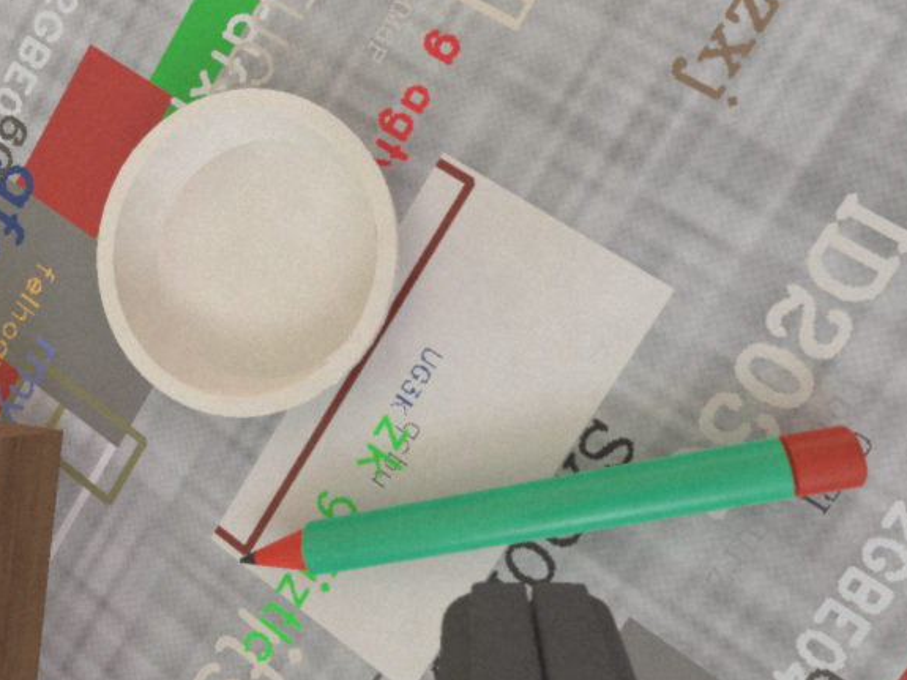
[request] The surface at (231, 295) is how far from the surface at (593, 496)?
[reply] approximately 3.8 inches
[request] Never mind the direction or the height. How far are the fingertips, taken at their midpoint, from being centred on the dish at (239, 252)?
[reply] approximately 3.8 inches
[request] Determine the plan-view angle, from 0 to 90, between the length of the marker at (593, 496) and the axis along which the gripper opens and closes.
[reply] approximately 13°
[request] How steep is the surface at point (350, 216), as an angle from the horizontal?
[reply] approximately 0°
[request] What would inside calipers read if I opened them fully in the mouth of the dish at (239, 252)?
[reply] approximately 2.6 inches
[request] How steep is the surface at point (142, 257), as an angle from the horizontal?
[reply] approximately 64°
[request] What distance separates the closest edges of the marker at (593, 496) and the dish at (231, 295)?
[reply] approximately 1.0 inches
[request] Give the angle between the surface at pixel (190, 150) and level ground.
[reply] approximately 67°
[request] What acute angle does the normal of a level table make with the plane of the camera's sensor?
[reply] approximately 77°
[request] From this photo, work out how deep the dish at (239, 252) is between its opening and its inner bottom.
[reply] approximately 0.4 inches
